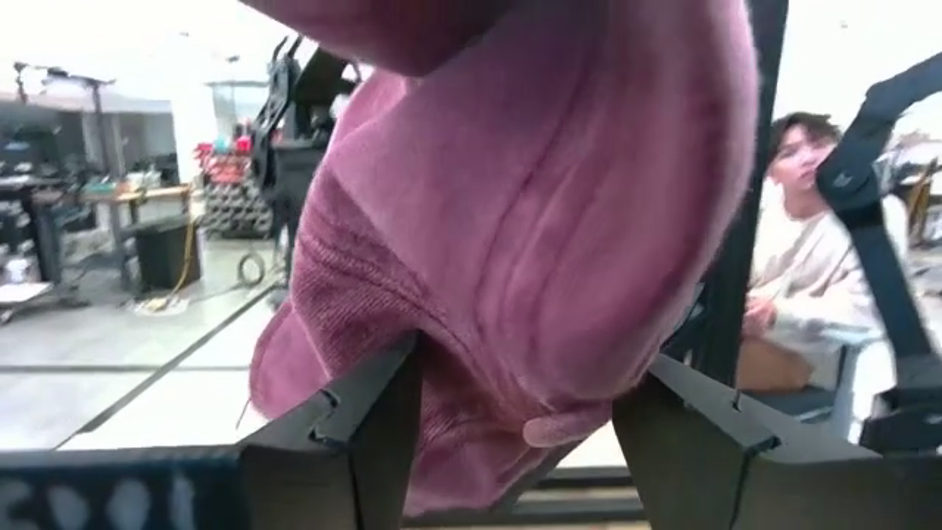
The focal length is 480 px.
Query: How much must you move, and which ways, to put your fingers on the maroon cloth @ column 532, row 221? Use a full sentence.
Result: Expressed in the hand's own frame, the displacement to the maroon cloth @ column 532, row 221 is 0.0 cm to the right, 3.4 cm up and 1.4 cm back.
